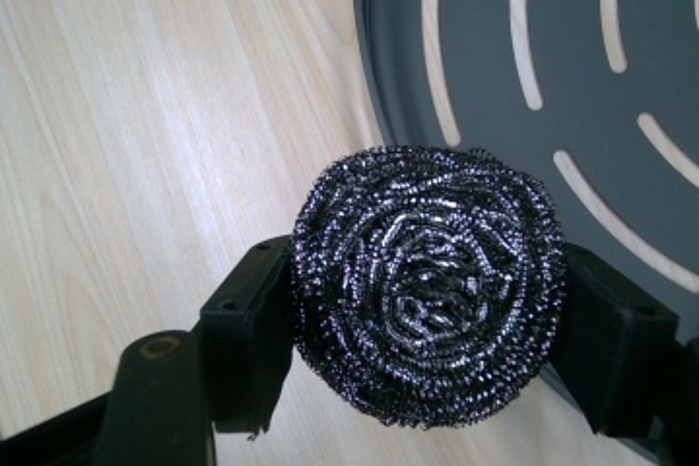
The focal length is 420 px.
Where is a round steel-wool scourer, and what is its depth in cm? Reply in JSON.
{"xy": [428, 241], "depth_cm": 7.9}
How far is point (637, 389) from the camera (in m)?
0.07
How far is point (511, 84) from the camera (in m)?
0.19
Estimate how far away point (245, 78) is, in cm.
20.1
